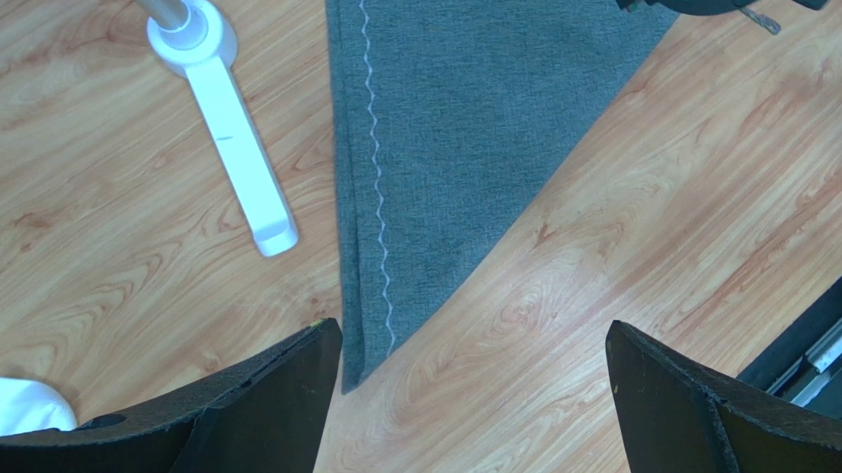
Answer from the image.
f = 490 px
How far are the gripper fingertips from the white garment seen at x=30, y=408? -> 38.0 cm
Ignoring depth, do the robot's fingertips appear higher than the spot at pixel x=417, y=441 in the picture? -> yes
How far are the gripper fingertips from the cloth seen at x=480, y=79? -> 32.3 cm
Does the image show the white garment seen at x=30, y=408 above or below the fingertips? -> below
